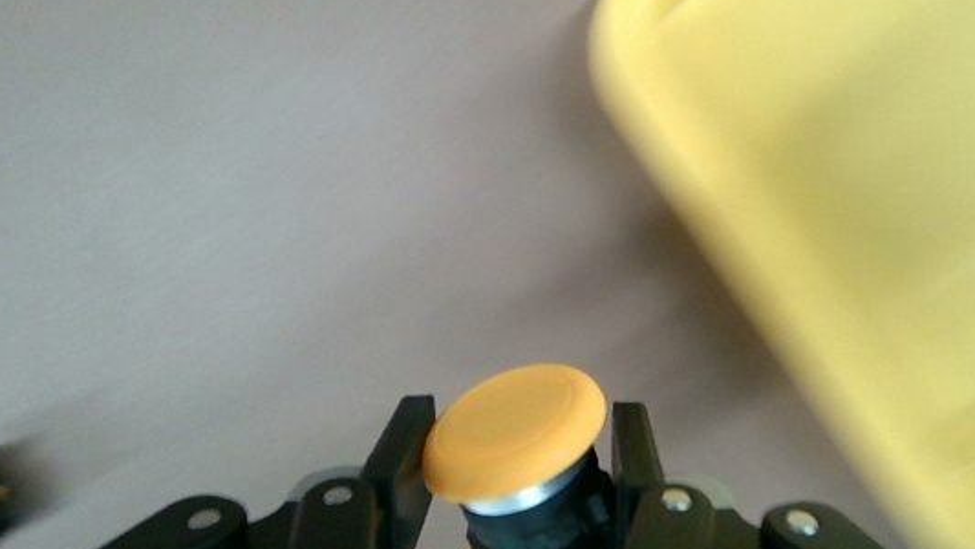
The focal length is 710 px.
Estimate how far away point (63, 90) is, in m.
0.23
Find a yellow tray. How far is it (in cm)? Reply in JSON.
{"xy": [873, 61], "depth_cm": 25.3}
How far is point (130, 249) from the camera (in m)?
0.24
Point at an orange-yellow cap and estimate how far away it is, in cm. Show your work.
Pixel: (527, 423)
Endpoints: (423, 464), (605, 397)
Span in the image = √((605 - 423)² + (464 - 397)²) = 194 px
True span ≈ 3.8 cm
Depth = focal length × true span / span in the image = 710 × 3.8 / 194 = 13.9 cm
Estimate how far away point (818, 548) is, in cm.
10.2
